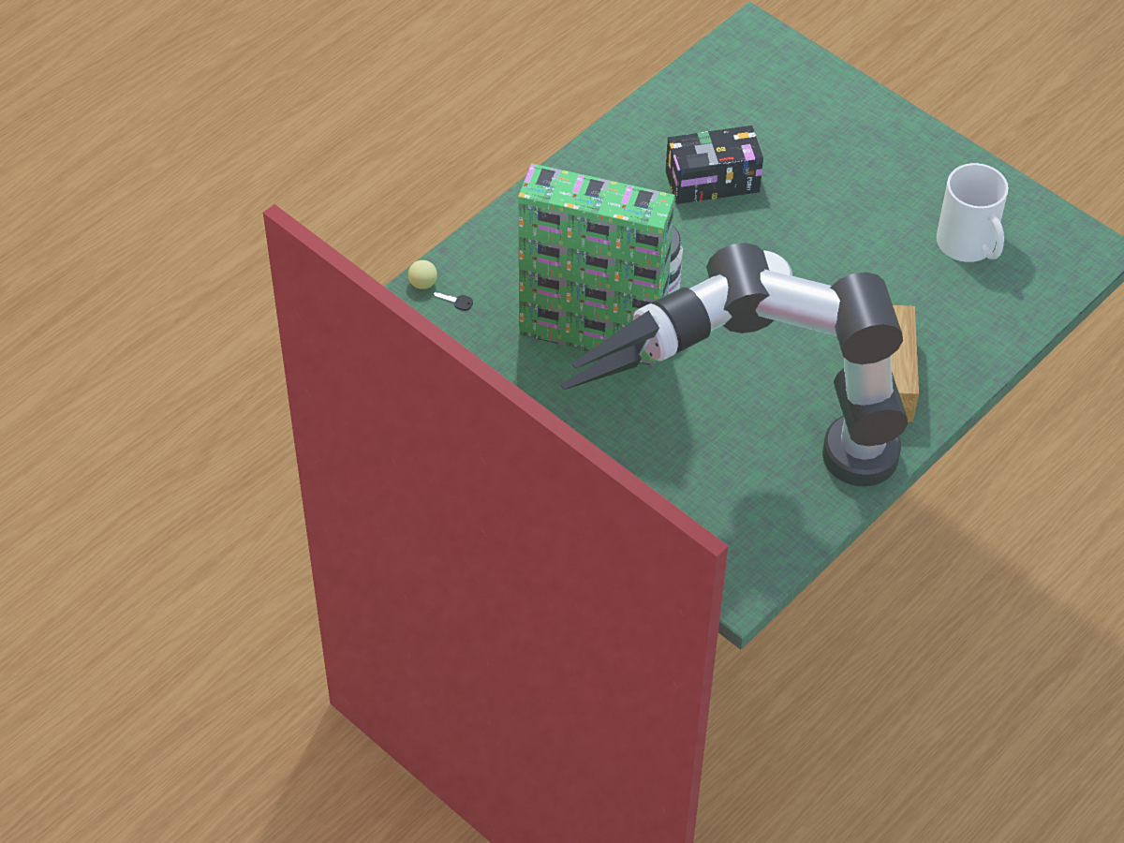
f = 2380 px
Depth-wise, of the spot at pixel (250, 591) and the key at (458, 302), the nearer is the key at (458, 302).
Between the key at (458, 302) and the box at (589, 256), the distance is 0.27 meters.
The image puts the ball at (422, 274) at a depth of 3.26 meters.
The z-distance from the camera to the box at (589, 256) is 3.07 meters.
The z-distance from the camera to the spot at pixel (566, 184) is 3.03 meters.
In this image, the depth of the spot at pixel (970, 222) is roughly 3.26 meters.
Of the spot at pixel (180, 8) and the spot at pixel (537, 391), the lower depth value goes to the spot at pixel (537, 391).
